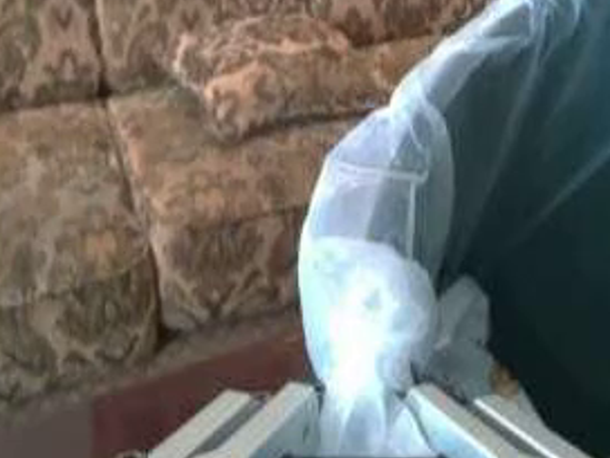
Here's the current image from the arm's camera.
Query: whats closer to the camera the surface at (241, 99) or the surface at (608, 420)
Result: surface at (608, 420)
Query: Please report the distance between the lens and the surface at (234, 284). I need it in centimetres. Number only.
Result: 132.0
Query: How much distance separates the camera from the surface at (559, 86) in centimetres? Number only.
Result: 26.2
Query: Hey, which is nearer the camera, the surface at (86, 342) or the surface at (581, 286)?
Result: surface at (581, 286)
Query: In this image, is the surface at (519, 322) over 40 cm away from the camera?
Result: no
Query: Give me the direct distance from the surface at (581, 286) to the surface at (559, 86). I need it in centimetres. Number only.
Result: 7.5
